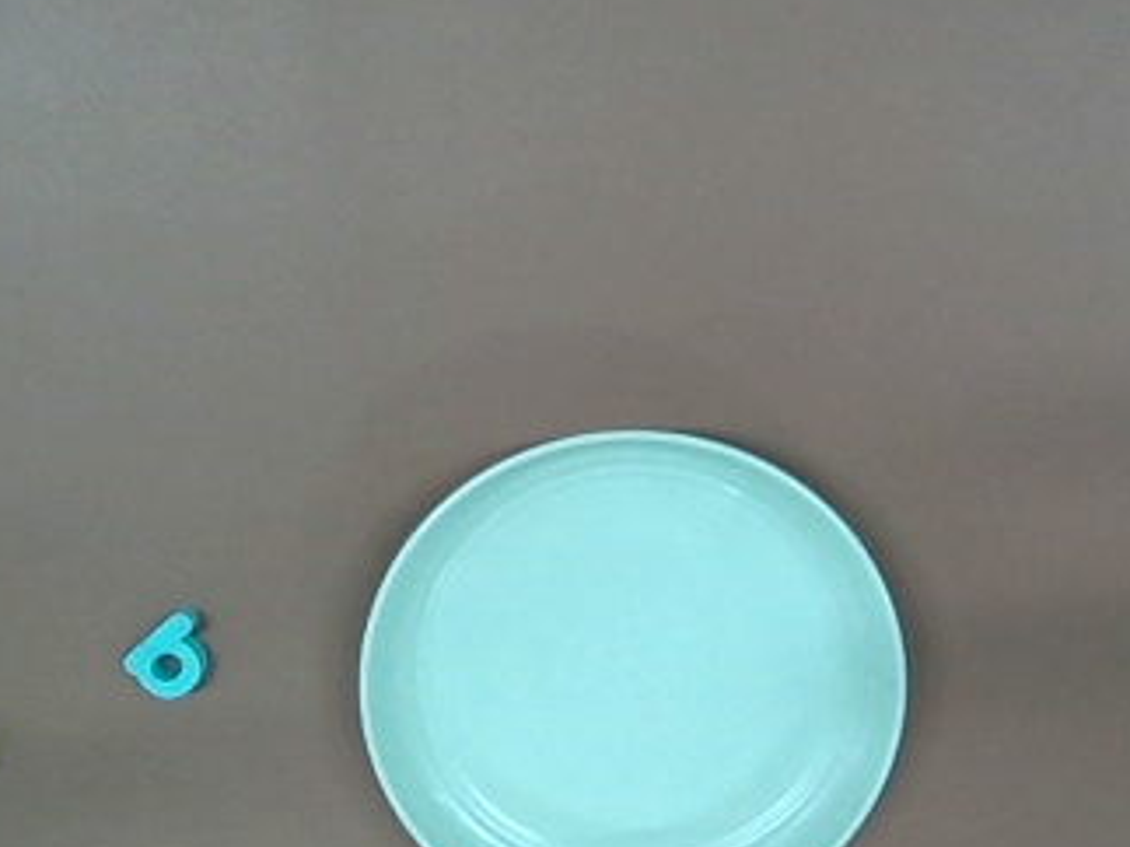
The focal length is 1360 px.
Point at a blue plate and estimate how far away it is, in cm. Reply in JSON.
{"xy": [638, 656], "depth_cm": 51.0}
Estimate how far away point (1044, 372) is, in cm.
49.4
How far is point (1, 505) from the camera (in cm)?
48.6
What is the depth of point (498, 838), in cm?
51.9
